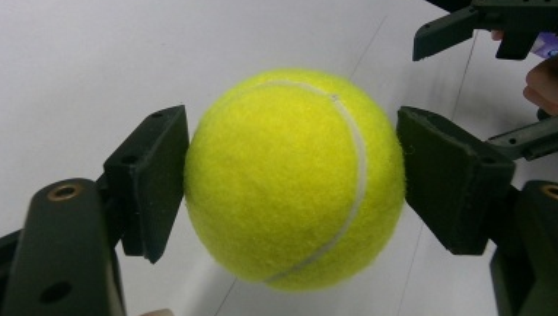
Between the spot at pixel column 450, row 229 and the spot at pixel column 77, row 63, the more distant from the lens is the spot at pixel column 77, row 63.
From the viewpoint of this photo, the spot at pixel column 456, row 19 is 8.1 inches away.
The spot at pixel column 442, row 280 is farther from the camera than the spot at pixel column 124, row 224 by 5.0 inches.
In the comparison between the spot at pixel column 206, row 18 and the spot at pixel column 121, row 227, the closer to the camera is the spot at pixel column 121, row 227.
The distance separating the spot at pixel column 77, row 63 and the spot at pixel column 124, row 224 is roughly 7.5 inches.
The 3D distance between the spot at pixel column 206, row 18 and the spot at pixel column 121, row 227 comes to 9.3 inches.
